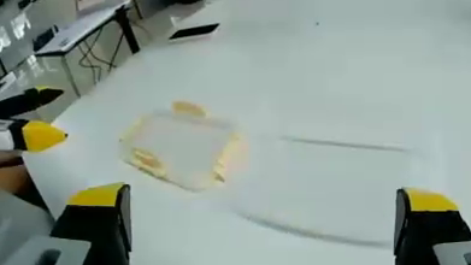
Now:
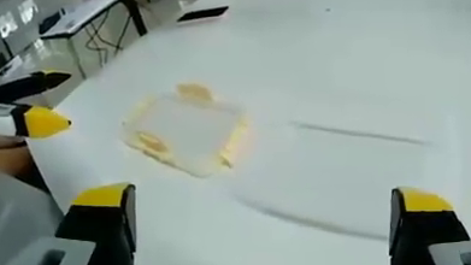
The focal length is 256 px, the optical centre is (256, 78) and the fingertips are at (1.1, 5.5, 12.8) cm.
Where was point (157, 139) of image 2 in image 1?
[151, 155]
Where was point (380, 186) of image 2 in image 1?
[373, 195]
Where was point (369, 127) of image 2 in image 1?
[359, 138]
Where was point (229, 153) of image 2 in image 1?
[222, 167]
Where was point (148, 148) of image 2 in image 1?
[144, 165]
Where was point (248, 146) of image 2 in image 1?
[241, 160]
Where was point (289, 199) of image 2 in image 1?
[283, 210]
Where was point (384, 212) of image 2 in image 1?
[380, 220]
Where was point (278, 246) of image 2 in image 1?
[275, 255]
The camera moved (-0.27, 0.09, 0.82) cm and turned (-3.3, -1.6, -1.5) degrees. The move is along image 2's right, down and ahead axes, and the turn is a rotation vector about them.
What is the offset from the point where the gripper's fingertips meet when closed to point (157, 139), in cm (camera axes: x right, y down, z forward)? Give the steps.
In image 1: (151, 155)
Lens distortion: too large to triangulate
Depth ≈ 26.9 cm
Right of the camera ≈ -11.3 cm
Down from the camera ≈ 6.9 cm
From the fingertips = (right, down, depth) − fingertips = (-11.3, 6.9, 26.9) − (1.1, 5.5, 12.8) = (-12.4, 1.4, 14.1) cm
Is that point where the fingertips would close? no
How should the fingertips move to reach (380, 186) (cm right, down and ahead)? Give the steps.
In image 1: (373, 195)
Lens distortion: too large to triangulate
Depth ≈ 19.8 cm
Right of the camera ≈ 11.2 cm
Down from the camera ≈ 9.8 cm
From the fingertips = (right, down, depth) − fingertips = (11.2, 9.8, 19.8) − (1.1, 5.5, 12.8) = (10.1, 4.3, 7.0) cm
Is that point where the fingertips would close? no
